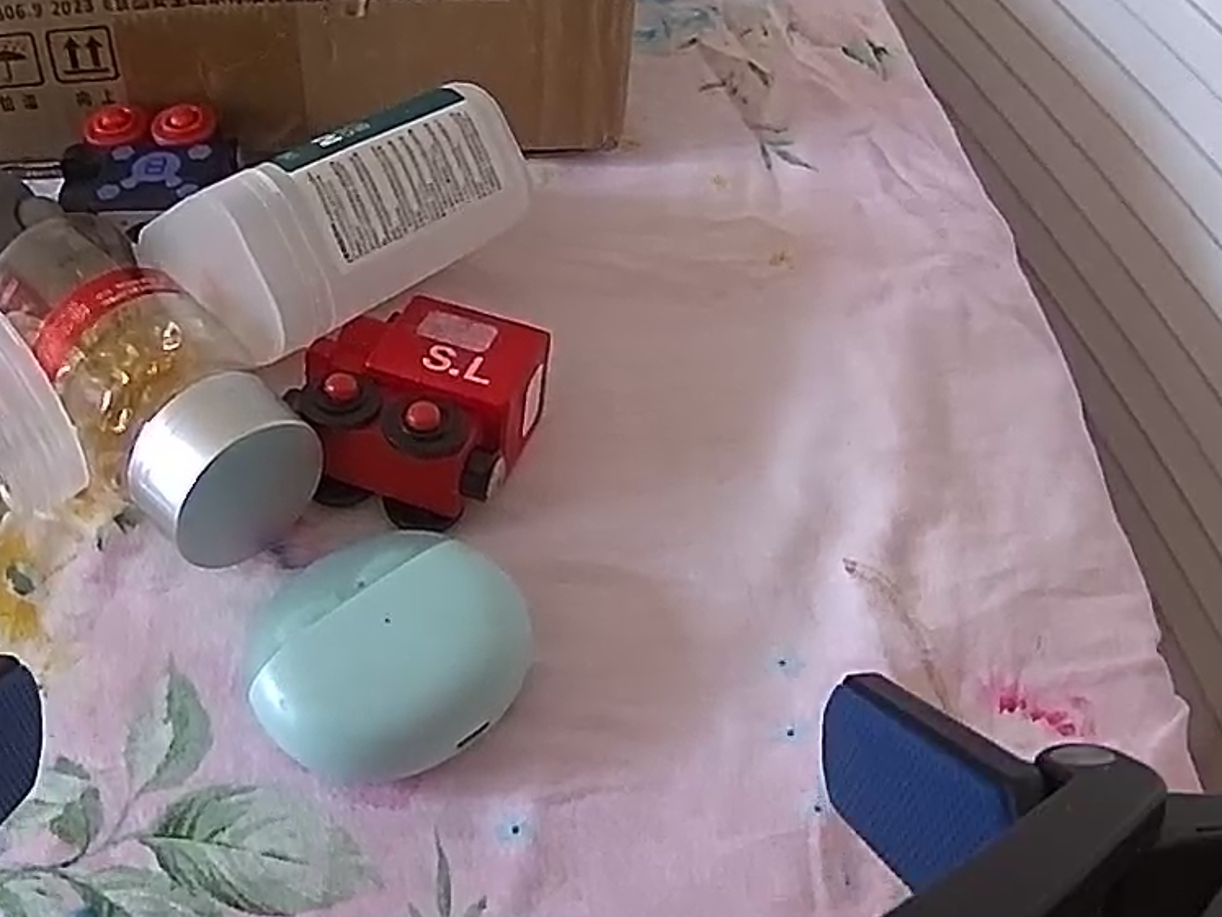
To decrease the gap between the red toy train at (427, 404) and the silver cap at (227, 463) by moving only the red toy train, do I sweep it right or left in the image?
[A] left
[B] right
A

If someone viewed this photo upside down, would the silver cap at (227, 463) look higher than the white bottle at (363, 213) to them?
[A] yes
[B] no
A

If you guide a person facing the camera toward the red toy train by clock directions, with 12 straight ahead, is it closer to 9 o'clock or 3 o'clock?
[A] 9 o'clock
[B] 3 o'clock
B

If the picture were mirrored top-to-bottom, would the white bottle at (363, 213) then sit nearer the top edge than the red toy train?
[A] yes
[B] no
B

